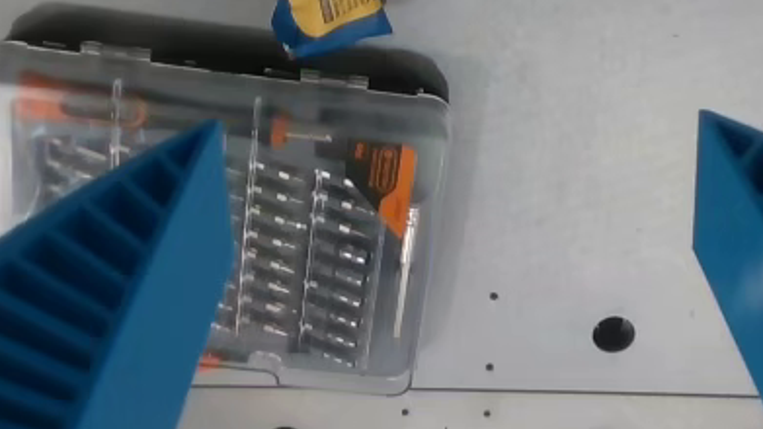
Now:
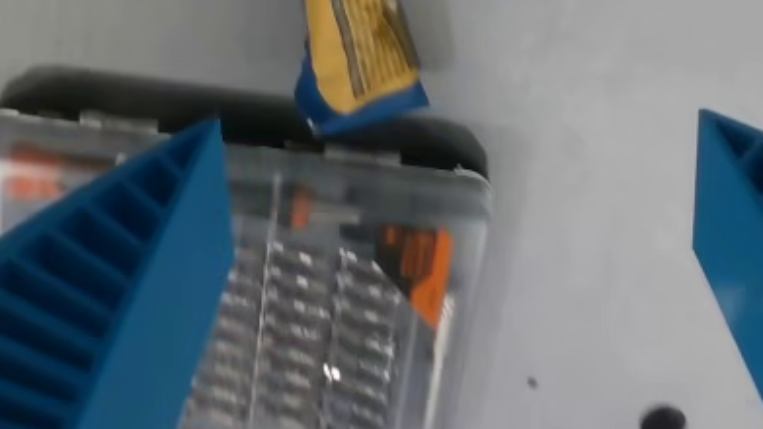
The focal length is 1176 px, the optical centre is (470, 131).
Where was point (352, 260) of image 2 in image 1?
[326, 177]
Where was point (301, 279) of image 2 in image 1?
[280, 195]
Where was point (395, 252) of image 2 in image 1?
[363, 166]
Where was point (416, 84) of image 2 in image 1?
[380, 13]
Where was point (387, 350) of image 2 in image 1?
[359, 260]
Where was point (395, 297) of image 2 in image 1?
[365, 210]
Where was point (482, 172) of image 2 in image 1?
[442, 95]
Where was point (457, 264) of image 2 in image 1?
[420, 177]
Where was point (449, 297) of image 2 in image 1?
[414, 208]
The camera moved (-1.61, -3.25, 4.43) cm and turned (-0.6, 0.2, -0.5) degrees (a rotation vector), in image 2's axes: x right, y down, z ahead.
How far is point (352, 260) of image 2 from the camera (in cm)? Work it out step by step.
Match in image 1: (326, 177)
Lens distortion: small
With the camera's turn undone = (326, 177) rotated by (0.6, -0.2, 0.5) degrees = (322, 163)
Disparity in y = 163 − 260 = -97 px
Pixels from centre = 163 − 131 = 32 px
Depth = (focal length × move down − pixels from centre × move ahead) / disparity = (1176 × (-3.25) − 32 × 4.43) / (-97) = (-3822 − 141.76) / (-97) = -3963.76 / (-97) = 40.9 cm
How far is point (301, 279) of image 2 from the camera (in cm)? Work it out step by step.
Match in image 1: (280, 195)
Lens distortion: small
With the camera's turn undone = (280, 195) rotated by (0.6, -0.2, 0.5) degrees = (275, 181)
Disparity in y = 181 − 279 = -98 px
Pixels from centre = 181 − 131 = 50 px
Depth = (focal length × move down − pixels from centre × move ahead) / disparity = (1176 × (-3.25) − 50 × 4.43) / (-98) = (-3822 − 221.5) / (-98) = -4043.5 / (-98) = 41.3 cm
